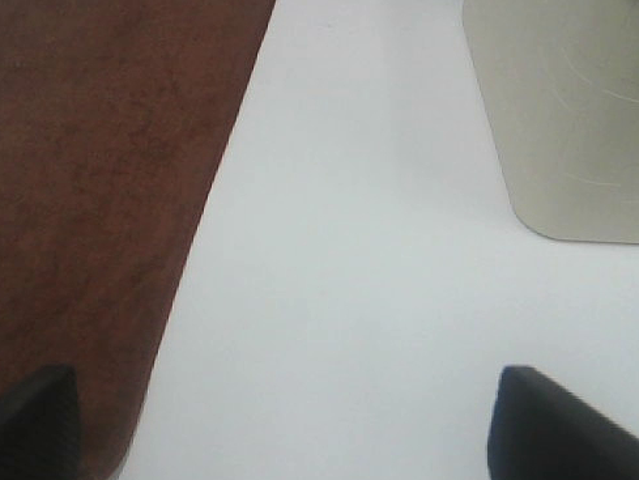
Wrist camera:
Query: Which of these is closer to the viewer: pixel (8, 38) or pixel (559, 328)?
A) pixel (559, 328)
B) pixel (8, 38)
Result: A
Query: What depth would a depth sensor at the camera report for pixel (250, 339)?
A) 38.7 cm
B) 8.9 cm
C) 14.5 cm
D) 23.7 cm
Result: A
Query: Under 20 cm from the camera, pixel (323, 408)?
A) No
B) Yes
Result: A
